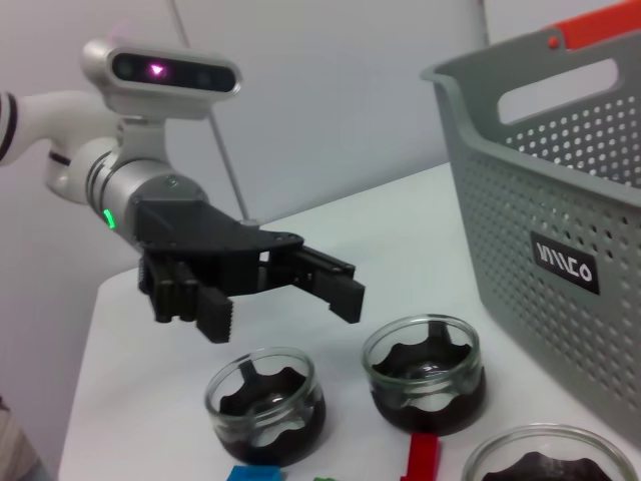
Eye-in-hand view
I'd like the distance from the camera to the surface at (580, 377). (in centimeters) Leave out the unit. 35.0
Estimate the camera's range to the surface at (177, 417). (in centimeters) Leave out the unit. 47.3
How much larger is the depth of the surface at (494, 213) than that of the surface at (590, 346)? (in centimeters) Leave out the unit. 6.3
